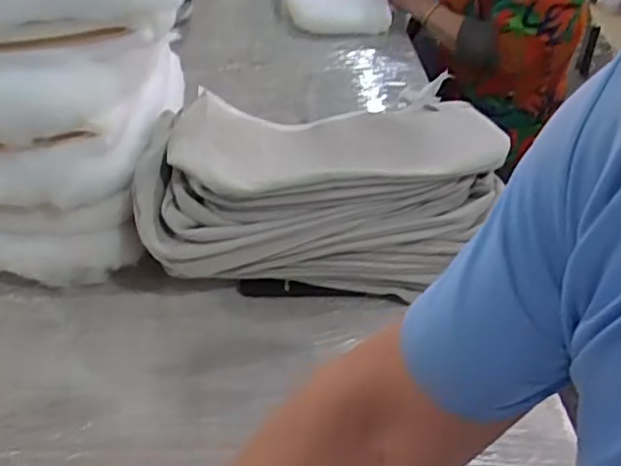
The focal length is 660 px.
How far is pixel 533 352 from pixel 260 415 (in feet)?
1.442

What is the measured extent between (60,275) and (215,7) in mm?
874

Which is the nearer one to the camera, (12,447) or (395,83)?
(12,447)

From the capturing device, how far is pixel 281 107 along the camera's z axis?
1252 mm

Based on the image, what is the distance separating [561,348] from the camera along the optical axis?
0.331 meters

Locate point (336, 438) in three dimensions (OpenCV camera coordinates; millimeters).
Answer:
(17, 131, 421)

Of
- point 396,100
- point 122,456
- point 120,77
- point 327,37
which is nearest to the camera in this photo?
point 122,456

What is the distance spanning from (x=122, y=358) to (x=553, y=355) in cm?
57.2

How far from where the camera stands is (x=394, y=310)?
32.70 inches

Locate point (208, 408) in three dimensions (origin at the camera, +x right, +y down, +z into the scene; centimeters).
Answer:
(-11.3, 19.3, 72.6)

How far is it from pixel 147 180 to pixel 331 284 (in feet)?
0.854

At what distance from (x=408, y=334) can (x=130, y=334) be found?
1.673 feet

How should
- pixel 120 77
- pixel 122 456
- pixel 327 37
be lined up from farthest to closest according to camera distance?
pixel 327 37
pixel 120 77
pixel 122 456

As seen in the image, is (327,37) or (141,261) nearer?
(141,261)

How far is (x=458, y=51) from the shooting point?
1.345 metres

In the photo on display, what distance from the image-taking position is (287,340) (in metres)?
0.805

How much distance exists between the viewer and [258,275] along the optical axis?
0.831m

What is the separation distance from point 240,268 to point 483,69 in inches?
34.02

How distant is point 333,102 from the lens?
125.3 centimetres

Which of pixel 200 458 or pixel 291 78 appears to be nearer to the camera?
pixel 200 458

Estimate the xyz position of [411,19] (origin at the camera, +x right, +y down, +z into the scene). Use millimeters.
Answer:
(213, -454, 1401)

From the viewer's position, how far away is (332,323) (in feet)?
2.698

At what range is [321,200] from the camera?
788 millimetres
